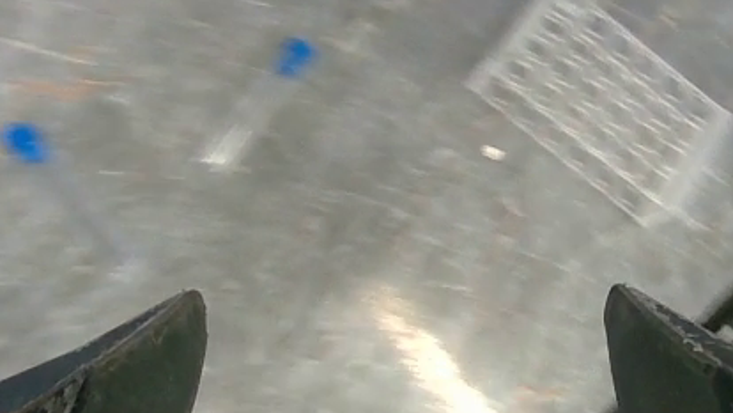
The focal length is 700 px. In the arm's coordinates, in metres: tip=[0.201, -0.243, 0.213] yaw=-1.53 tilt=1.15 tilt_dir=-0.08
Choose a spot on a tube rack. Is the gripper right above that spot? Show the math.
Tube rack: pixel (602, 96)
Spot straight below the gripper: (306, 359)
Gap right in the image ≈ 0.170 m
Gap up in the image ≈ 0.155 m
Image right, in the arm's axes = (cos(yaw), sin(yaw)) = (cos(-1.53), sin(-1.53)) = (0.041, -0.999)
Image up, in the arm's axes = (-sin(yaw), cos(yaw)) = (0.999, 0.041)
Move = gap right × image right + gap up × image up = 0.170 × (0.041, -0.999) + 0.155 × (0.999, 0.041) = (0.162, -0.163) m
New position = tip + move = (0.201, -0.243) + (0.162, -0.163) = (0.363, -0.406) m
Length of the move = √(0.162² + (-0.163)²) = 0.230 m
Lined up (within 0.02 m)? 0.230 ≥ 0.02, so no
